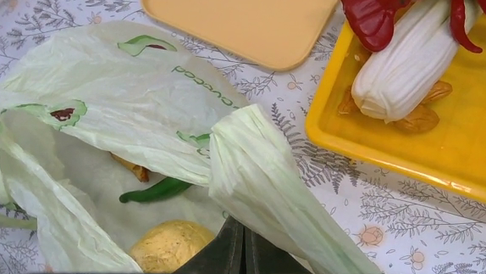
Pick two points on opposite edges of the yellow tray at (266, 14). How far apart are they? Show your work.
True size ≈ 19.8 cm
Edges: (155, 19), (328, 19)
Size in the image = 328 - 155 = 173 px
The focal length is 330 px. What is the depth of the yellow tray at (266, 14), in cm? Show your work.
Depth = focal length * true size / size in the image = 330 * 19.8 / 173 = 37.8 cm
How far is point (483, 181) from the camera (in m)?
0.302
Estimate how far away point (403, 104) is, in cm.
26.6
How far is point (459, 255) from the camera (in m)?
0.300
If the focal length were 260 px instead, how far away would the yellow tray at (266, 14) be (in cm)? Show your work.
Depth = focal length * true size / size in the image = 260 * 19.8 / 173 = 29.8 cm
